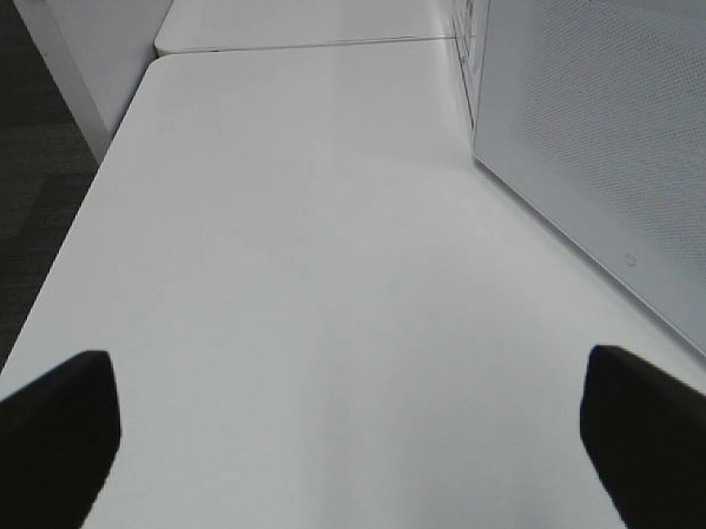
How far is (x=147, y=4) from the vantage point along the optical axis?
69.3 cm

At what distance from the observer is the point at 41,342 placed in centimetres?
43.5

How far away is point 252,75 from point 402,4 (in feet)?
0.723

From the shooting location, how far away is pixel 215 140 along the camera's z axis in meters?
0.575

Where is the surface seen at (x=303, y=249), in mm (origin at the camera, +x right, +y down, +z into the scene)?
(-40, -13, 473)

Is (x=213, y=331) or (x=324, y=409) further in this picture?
(x=213, y=331)

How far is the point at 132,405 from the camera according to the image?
0.395 meters

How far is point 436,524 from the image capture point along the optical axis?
333 millimetres

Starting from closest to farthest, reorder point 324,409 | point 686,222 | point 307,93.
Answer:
point 686,222, point 324,409, point 307,93

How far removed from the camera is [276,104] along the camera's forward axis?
60.5 cm

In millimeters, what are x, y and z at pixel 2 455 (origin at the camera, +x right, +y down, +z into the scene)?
(-50, 27, 84)

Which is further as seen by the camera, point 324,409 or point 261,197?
point 261,197

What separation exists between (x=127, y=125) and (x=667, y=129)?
19.75 inches

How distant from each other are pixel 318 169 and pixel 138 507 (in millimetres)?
309

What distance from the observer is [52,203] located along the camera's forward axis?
5.346 feet

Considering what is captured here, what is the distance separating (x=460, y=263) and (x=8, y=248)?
146.6 cm

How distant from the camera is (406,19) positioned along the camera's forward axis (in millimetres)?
692

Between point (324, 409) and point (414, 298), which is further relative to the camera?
point (414, 298)

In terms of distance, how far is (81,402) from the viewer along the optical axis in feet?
0.346

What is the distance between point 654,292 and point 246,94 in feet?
1.436

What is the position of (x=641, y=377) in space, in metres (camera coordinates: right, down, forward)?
(0.050, 0.020, 0.103)

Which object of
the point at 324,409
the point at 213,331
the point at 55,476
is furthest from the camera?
the point at 213,331

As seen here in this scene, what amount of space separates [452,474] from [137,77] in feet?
1.813
